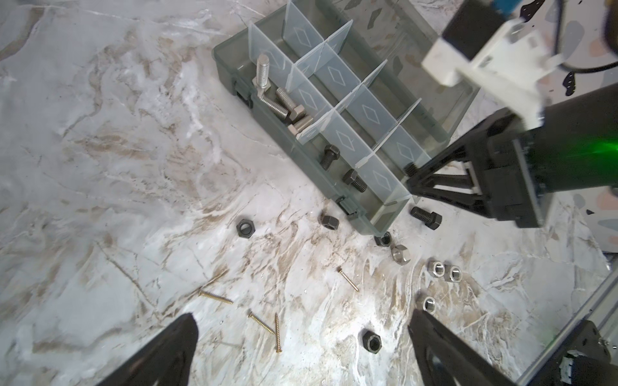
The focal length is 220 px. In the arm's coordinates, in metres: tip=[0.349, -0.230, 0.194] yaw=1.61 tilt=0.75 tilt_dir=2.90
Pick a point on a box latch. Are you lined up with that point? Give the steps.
Box latch: at (348, 206)
Going straight down, the gripper lands at: (265, 285)
Offset right in the image ≈ 0.096 m
Offset up in the image ≈ 0.088 m
Image right, in the arm's axes = (cos(yaw), sin(yaw)) = (cos(1.61), sin(1.61)) = (-0.039, 0.999)
Image up, in the arm's axes = (-sin(yaw), cos(yaw)) = (-0.999, -0.039)
Move = offset right * image right + offset up * image up = 0.096 * (-0.039, 0.999) + 0.088 * (-0.999, -0.039) = (-0.092, 0.092) m
New position = tip + move = (0.349, -0.230) + (-0.092, 0.092) = (0.257, -0.138) m
Length of the move = sqrt((-0.092)^2 + 0.092^2) = 0.130 m
Lined up (within 0.02 m)? 0.130 >= 0.02, so no
